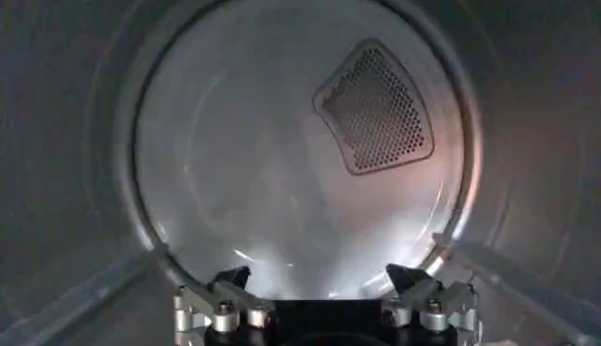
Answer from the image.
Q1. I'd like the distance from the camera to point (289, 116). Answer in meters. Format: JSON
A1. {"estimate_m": 0.488}

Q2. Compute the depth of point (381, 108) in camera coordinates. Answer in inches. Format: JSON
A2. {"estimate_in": 18.7}

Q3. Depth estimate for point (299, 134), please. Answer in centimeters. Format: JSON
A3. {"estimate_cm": 49.2}

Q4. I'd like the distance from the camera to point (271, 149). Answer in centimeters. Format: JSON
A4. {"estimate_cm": 49.7}

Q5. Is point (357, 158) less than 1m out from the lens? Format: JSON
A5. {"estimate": true}

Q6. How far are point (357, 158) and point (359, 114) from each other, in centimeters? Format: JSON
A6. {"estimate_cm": 6.9}

